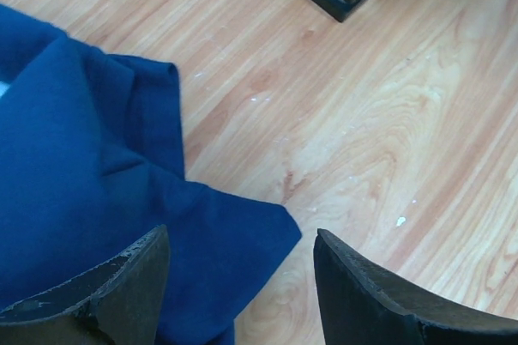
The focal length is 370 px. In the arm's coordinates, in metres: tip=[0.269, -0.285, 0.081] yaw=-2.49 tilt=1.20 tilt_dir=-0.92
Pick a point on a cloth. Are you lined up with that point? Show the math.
Cloth: at (60, 181)
Where the gripper would land if lowered straight down: (241, 253)
Gap right in the picture ≈ -0.063 m
Gap up in the picture ≈ 0.013 m
Picture right, in the arm's axes = (cos(yaw), sin(yaw)) = (cos(-2.49), sin(-2.49)) = (-0.795, -0.606)
Picture up, in the arm's axes = (-sin(yaw), cos(yaw)) = (0.606, -0.795)
Move = gap right × picture right + gap up × picture up = -0.063 × (-0.795, -0.606) + 0.013 × (0.606, -0.795) = (0.058, 0.028) m
Target = tip + move = (0.269, -0.285) + (0.058, 0.028) = (0.327, -0.257) m
Distance to move = √(0.058² + 0.028²) = 0.064 m
Lined up (within 0.02 m)? 0.064 ≥ 0.02, so no
